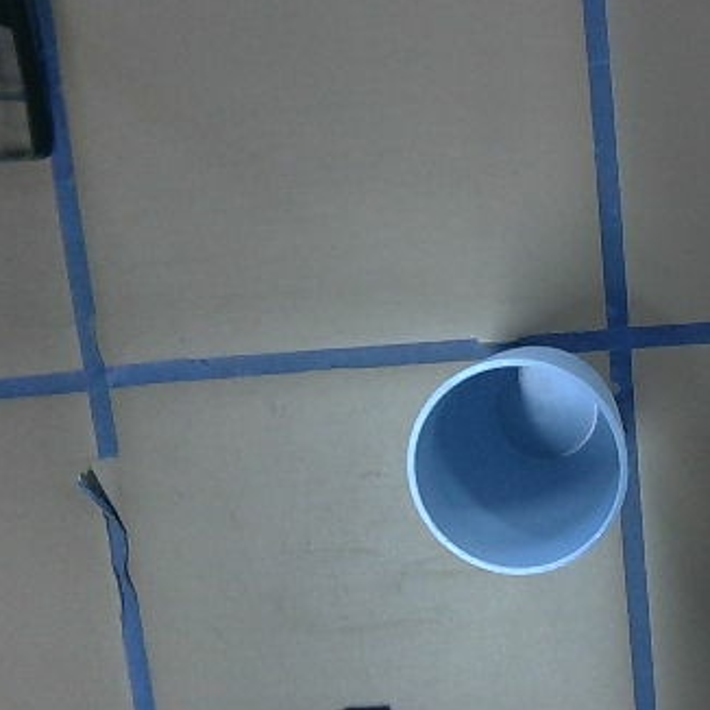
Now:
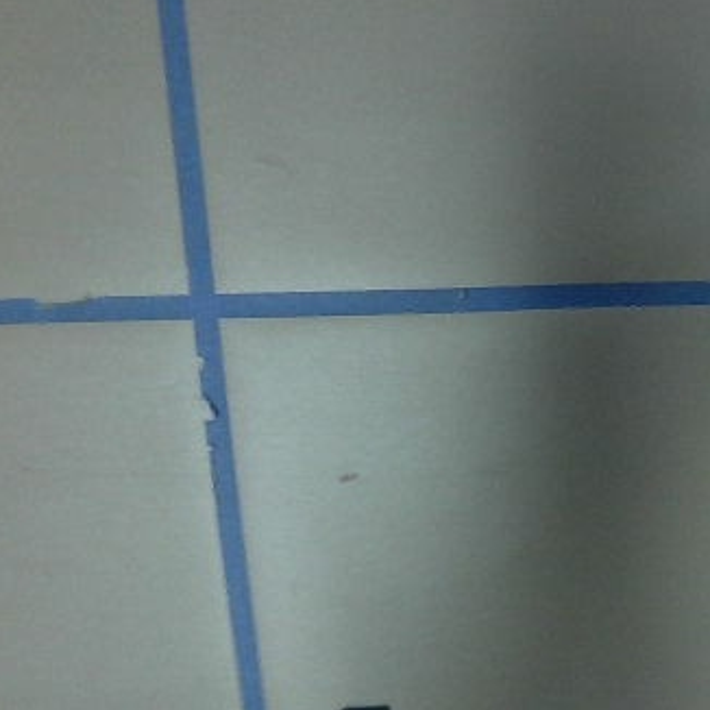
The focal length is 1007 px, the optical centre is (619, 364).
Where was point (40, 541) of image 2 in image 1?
[222, 521]
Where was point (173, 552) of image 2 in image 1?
[359, 550]
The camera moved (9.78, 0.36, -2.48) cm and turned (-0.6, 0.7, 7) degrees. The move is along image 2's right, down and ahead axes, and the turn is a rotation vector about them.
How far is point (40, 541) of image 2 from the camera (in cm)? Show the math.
Same point in image 1: (222, 521)
Lens distortion: small
With the camera's turn undone = (222, 521) rotated by (0.6, -0.7, -7) degrees = (230, 559)
Shift in x = 230 - 40 = 190 px
Pixels from centre = 230 - 619 = -389 px
Depth = (focal length · move right - pixels from centre · move ahead) / shift = (1007 · 9.78 - (-389) · (-2.48)) / 190 = (9848.46 - 964.72) / 190 = 8883.74 / 190 = 46.8 cm
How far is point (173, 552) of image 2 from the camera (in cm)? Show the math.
Same point in image 1: (359, 550)
Lens distortion: small
With the camera's turn undone = (359, 550) rotated by (0.6, -0.7, -7) degrees = (370, 571)
Shift in x = 370 - 173 = 197 px
Pixels from centre = 370 - 619 = -249 px
Depth = (focal length · move right - pixels from centre · move ahead) / shift = (1007 · 9.78 - (-249) · (-2.48)) / 197 = (9848.46 - 617.52) / 197 = 9230.94 / 197 = 46.9 cm
